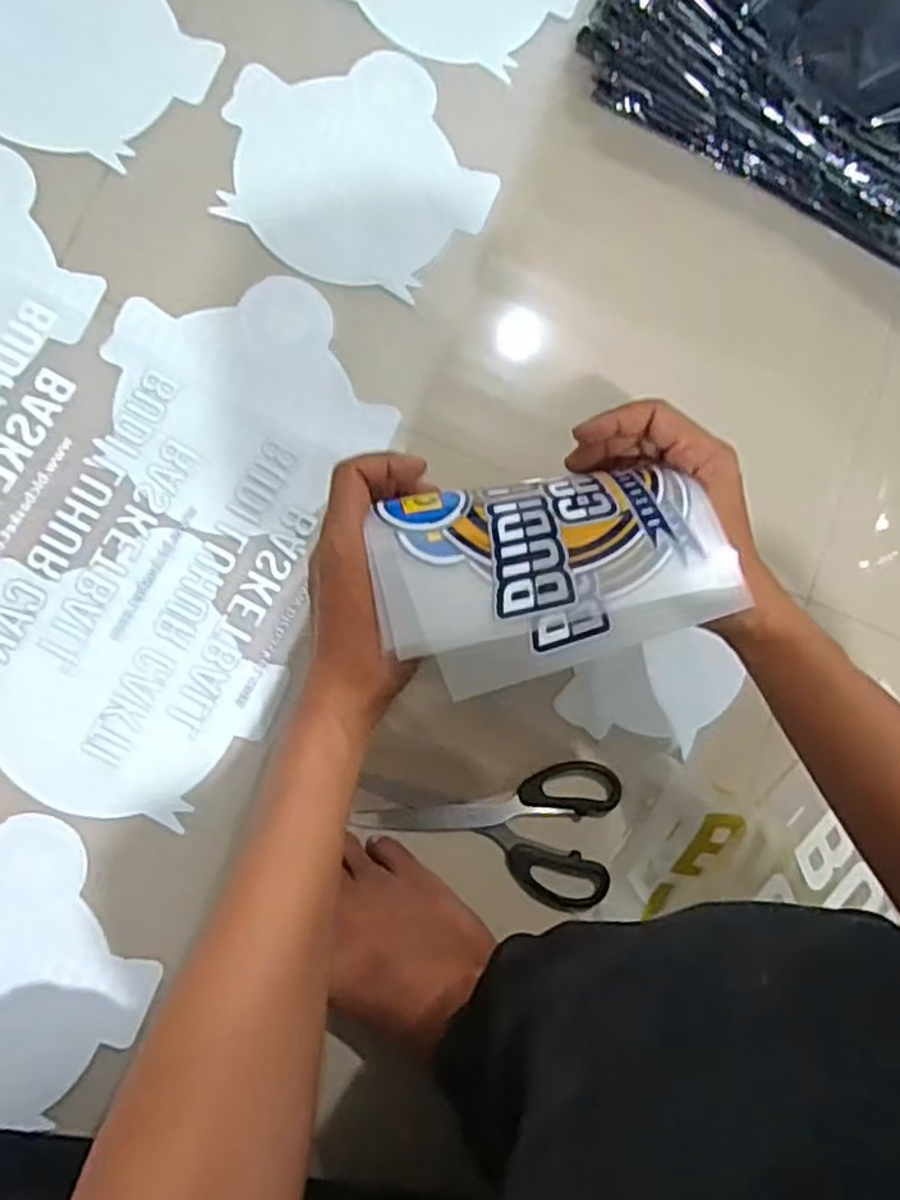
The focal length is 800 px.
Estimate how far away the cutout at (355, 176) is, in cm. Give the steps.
Endpoints: (219, 193), (498, 191)
True size: about 20.8 cm
Size in the image = sqrt((498 - 219)^2 + (193 - 191)^2) = 279 px
Distance from the camera = focal length * true size / size in the image = 800 * 20.8 / 279 = 59.6 cm
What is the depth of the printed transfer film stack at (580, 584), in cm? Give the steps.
Endpoints: (376, 611), (730, 543)
True size: about 19.6 cm
Size in the image = sqrt((730 - 376)^2 + (611 - 543)^2) = 360 px
Distance from the camera = focal length * true size / size in the image = 800 * 19.6 / 360 = 43.6 cm
